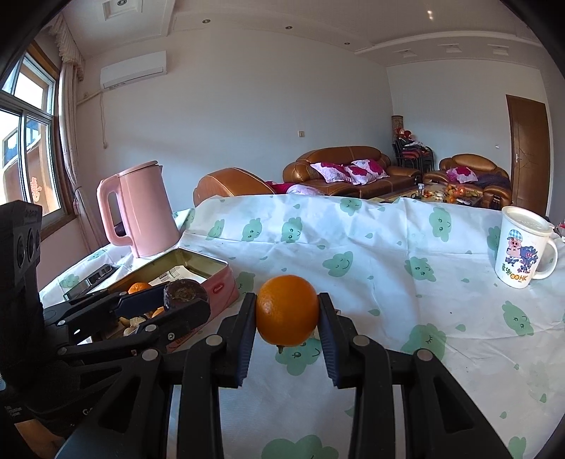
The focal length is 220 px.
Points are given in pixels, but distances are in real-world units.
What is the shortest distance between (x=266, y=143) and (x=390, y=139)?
113.15 inches

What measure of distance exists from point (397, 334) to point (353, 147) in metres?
3.498

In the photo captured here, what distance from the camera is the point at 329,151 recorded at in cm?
288.8

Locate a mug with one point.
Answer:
[522, 247]

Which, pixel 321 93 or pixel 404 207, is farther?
pixel 321 93

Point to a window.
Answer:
(28, 141)

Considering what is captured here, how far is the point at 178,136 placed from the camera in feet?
6.606

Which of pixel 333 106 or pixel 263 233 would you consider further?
pixel 333 106

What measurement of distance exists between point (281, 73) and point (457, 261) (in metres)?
3.197

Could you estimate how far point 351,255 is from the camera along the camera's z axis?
0.328 meters

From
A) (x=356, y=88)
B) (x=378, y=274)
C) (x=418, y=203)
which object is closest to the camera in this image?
(x=378, y=274)

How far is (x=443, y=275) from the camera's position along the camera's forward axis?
0.243m

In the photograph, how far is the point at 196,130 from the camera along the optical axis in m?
2.100

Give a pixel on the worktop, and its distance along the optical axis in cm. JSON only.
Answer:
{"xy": [388, 282], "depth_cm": 24.9}

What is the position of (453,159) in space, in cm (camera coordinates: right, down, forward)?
(292.9, -146.0, 272.4)

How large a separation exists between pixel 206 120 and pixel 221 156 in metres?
0.497

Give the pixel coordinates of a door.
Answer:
(530, 151)

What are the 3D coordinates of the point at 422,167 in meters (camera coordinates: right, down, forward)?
(2.506, -1.371, 3.200)

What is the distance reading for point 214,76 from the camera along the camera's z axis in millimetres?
1951

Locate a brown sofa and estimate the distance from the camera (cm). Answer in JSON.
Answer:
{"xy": [338, 173], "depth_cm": 242.9}

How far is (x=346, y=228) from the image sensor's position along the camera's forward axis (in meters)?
0.384

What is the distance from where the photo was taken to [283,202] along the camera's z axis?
0.463 m
